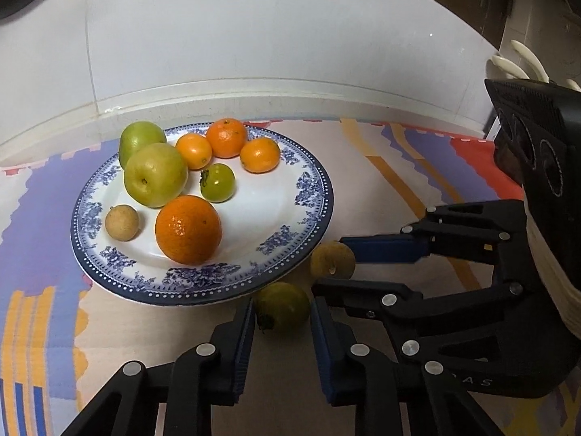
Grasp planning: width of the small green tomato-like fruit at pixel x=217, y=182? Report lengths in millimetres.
27 millimetres

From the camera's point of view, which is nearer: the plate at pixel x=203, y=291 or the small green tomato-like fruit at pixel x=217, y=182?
The plate

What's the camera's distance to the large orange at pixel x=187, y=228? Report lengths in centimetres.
12.6 centimetres

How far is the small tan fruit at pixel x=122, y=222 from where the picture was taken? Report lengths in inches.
5.5 inches

